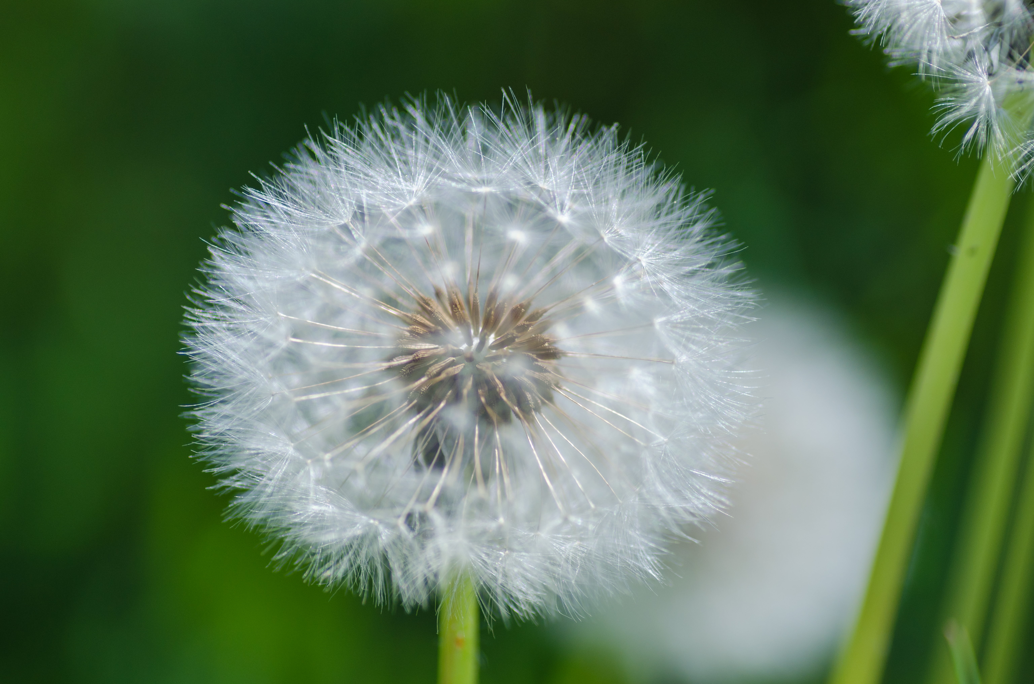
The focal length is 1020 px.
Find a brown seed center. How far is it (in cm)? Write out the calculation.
Pixel: (478, 355)
Opposite edges: (399, 337), (558, 376)
Apparent size = √((558 − 399)² + (376 − 337)²) = 164 px
Real size ≈ 1.3 cm
Depth = focal length × real size / apparent size = 1020 × 1.3 / 164 = 8.1 cm
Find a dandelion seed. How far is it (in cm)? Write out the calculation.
Pixel: (468, 357)
Opposite edges: (191, 337), (733, 374)
Apparent size = √((733 − 191)² + (374 − 337)²) = 543 px
Real size ≈ 4.3 cm
Depth = focal length × real size / apparent size = 1020 × 4.3 / 543 = 8.1 cm
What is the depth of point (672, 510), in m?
0.079
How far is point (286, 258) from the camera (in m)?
0.082
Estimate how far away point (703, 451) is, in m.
0.079
